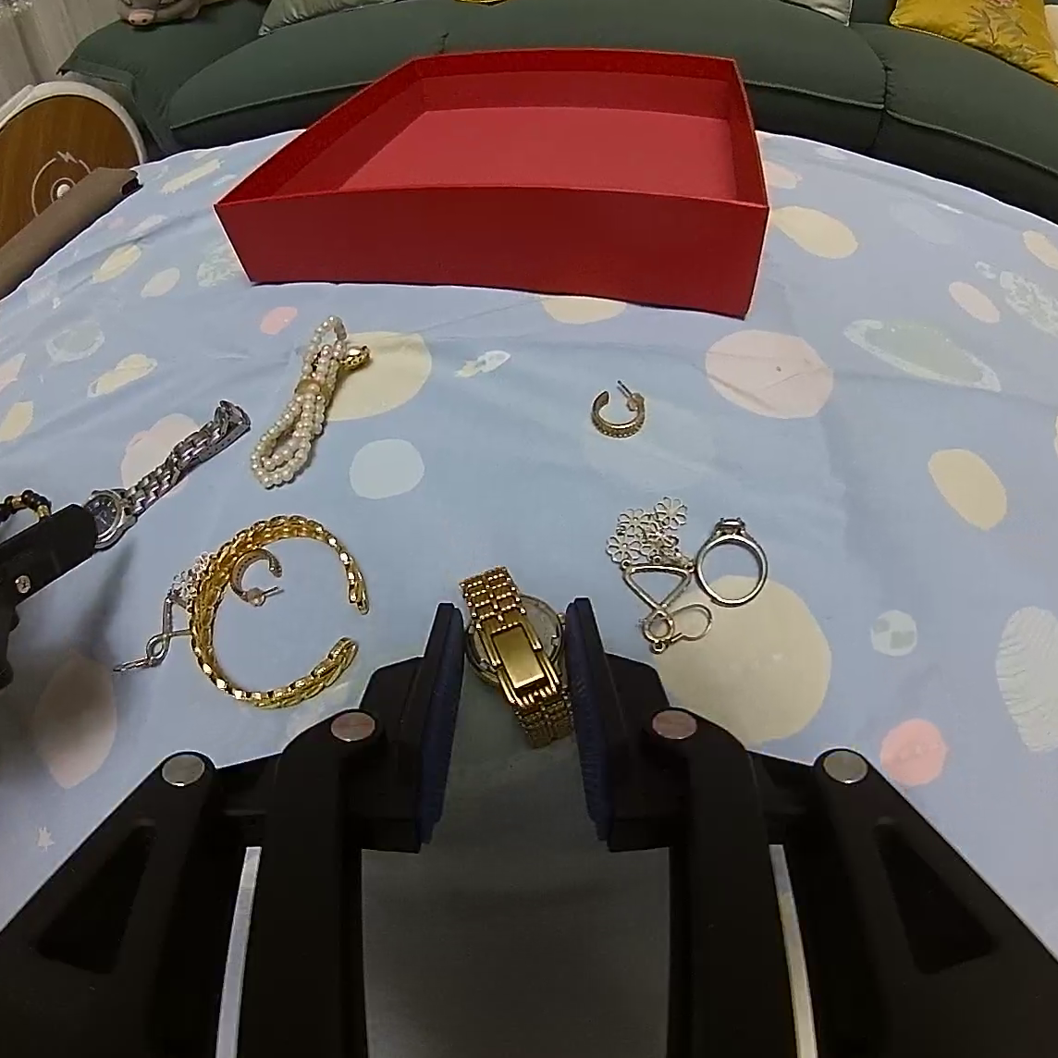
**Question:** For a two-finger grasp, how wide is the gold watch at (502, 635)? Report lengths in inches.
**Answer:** 0.5

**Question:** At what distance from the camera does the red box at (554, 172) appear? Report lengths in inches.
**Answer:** 11.5

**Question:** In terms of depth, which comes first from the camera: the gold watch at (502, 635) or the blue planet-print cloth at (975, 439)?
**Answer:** gold watch

